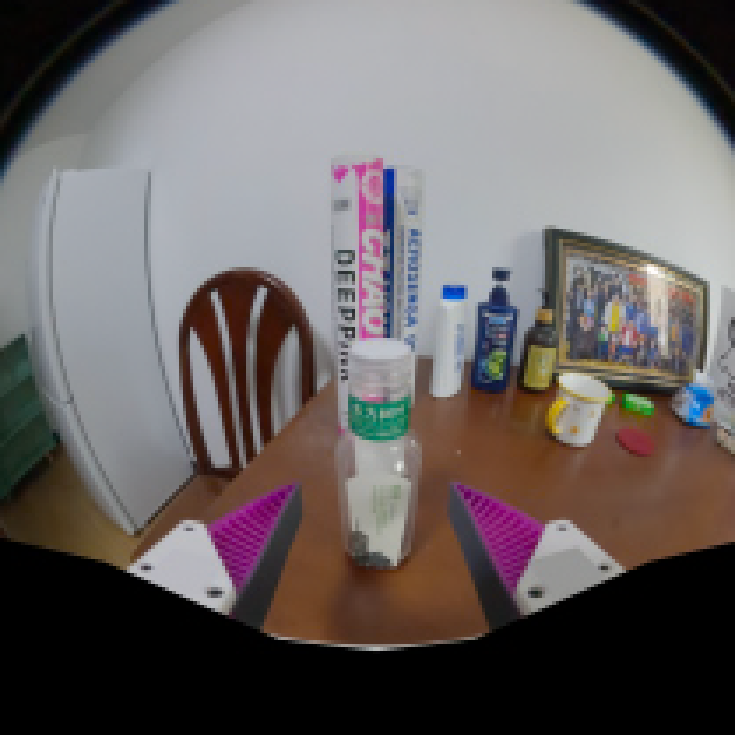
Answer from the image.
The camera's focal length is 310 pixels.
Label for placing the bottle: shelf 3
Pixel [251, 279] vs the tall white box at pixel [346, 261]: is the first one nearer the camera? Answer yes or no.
no
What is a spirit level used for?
A spirit level is used to check whether a surface is perfectly horizontal or vertical.
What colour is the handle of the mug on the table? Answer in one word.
Yellow
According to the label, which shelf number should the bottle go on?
The bottle should go on shelf 3.
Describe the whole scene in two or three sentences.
A clear bottle with a white cap stands on a brown wooden table between two gripper fingers with pink ribbed pads. Behind it are tall printed tubes, several other bottles, a mug and a framed group photo against a plain white wall. A wooden chair and a tall white appliance that looks like a fridge are on the left.
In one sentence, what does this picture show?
It shows a gripper's view of a clear bottle on a wooden table, with assorted household items behind it.
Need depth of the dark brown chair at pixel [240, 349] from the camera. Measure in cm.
It's about 71.1 centimeters away.
